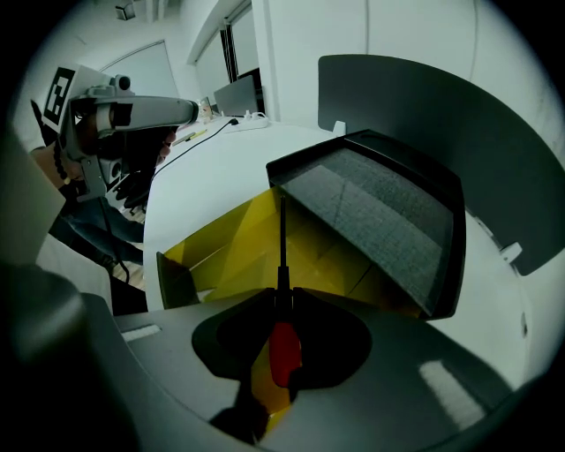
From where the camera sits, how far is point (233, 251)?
0.532 feet

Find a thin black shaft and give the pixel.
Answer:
(282, 234)

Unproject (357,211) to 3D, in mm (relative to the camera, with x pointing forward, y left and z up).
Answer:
(115, -69, 11)

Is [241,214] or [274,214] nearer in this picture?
[241,214]

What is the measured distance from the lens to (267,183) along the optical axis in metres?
0.25

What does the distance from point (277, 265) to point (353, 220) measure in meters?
0.09

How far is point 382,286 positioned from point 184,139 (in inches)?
42.28

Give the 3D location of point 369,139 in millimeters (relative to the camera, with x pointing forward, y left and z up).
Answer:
(185, -148, 147)

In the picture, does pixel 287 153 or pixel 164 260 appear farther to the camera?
pixel 287 153

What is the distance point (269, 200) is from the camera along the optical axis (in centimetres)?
16.7

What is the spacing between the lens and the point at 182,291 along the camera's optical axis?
4.58 inches

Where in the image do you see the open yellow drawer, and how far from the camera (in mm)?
[256,252], 161 mm

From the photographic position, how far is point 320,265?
0.471ft

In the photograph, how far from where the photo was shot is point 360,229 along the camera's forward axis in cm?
10.3

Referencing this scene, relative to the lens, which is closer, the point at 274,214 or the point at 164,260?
the point at 164,260

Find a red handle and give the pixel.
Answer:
(284, 353)

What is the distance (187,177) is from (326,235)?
37.3 centimetres

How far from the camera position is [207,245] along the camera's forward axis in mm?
150

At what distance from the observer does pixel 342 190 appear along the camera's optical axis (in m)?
0.13

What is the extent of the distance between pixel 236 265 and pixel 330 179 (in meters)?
0.15

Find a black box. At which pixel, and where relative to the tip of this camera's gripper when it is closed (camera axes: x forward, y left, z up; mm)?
(380, 207), offset (9, -102, 69)
